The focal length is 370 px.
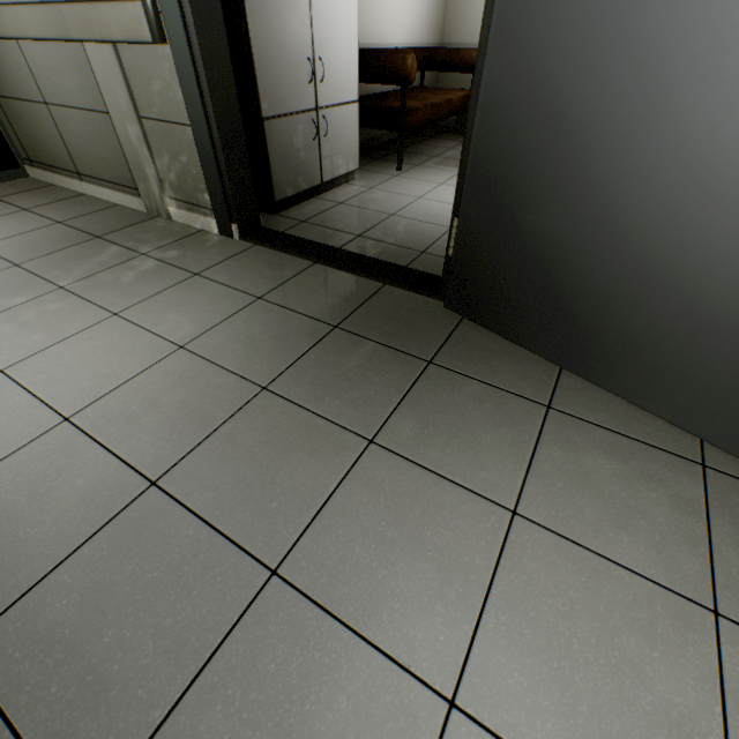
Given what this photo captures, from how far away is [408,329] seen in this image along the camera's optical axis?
70.8 inches

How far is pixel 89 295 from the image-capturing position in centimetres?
200

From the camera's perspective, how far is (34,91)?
2.82 metres

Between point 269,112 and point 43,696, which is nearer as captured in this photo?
point 43,696

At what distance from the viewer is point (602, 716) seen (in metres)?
0.78

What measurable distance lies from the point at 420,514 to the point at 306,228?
2.29m

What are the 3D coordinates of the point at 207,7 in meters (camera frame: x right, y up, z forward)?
(-0.81, 1.82, 1.85)

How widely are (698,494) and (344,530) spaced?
3.64 feet

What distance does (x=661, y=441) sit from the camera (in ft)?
4.31

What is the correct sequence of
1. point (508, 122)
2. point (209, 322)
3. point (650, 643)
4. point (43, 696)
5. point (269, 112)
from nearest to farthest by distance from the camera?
point (43, 696), point (650, 643), point (508, 122), point (209, 322), point (269, 112)

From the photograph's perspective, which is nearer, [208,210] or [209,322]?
[209,322]

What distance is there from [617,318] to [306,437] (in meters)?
1.18

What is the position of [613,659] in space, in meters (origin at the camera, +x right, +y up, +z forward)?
(0.56, -0.67, 0.85)

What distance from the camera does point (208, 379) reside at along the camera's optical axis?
4.99 feet

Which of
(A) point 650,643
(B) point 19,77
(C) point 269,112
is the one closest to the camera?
(A) point 650,643

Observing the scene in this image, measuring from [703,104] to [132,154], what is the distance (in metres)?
3.14

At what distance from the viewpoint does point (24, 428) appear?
1.32m

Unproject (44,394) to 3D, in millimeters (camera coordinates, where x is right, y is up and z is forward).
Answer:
(-1273, -97, 1447)

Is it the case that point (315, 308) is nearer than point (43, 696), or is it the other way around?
point (43, 696)

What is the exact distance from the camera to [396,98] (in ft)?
13.4

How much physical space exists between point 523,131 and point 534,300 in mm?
605

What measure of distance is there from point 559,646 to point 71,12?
369 cm

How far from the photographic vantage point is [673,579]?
3.21 feet
